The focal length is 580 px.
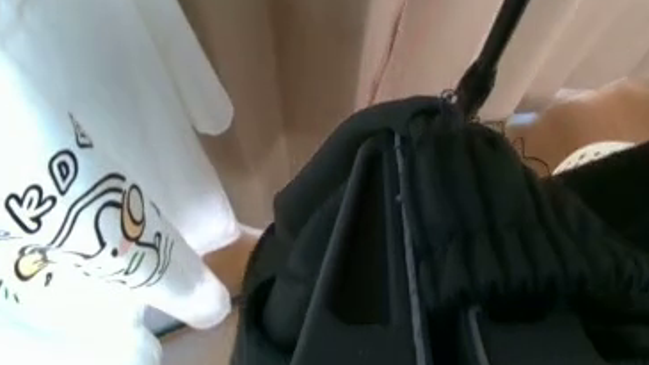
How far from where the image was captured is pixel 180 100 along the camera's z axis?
1.970 ft

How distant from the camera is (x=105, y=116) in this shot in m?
0.502

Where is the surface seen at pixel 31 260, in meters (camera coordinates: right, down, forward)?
(-0.250, 0.067, 0.525)

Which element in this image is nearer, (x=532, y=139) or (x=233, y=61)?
(x=233, y=61)

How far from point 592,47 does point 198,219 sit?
0.945 m

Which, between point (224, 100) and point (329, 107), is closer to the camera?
point (224, 100)

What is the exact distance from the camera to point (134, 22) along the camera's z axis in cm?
48.1

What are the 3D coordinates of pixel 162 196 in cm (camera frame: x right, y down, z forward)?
(-17.2, 1.5, 65.1)

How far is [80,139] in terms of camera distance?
18.30 inches

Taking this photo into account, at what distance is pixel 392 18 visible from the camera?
81.2cm

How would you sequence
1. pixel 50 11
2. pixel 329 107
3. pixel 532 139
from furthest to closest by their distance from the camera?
1. pixel 532 139
2. pixel 329 107
3. pixel 50 11

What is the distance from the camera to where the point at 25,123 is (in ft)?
1.331

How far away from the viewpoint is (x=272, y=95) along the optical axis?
0.966m

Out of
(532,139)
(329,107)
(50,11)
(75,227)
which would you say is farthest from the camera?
(532,139)

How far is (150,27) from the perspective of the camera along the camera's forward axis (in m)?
0.504

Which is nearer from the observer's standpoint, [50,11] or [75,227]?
[50,11]

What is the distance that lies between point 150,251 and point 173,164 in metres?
0.099

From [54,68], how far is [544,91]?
1203 millimetres

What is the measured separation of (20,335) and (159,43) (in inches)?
10.65

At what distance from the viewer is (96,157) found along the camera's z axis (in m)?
0.492

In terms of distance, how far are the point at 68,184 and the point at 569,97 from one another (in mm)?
1351

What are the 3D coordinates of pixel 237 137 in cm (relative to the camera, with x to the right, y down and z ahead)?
(-12.4, -6.6, 87.3)

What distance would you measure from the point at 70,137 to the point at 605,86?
4.765ft
